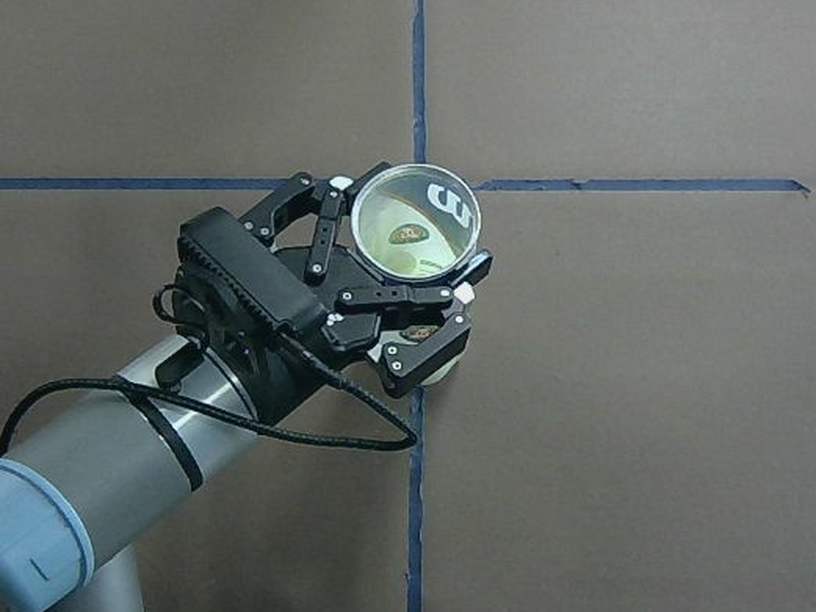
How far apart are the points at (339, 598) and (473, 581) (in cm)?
9.7
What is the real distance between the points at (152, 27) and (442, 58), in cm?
25.1
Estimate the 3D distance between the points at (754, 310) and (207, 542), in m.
0.453
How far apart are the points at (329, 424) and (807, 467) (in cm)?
35.9
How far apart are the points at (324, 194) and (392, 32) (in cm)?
33.3
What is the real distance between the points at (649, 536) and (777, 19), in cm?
47.2
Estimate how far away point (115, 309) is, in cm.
85.6
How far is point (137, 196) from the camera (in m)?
0.891
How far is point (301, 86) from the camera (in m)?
0.932
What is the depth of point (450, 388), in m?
0.833
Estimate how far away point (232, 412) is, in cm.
57.3
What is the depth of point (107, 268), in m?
0.866
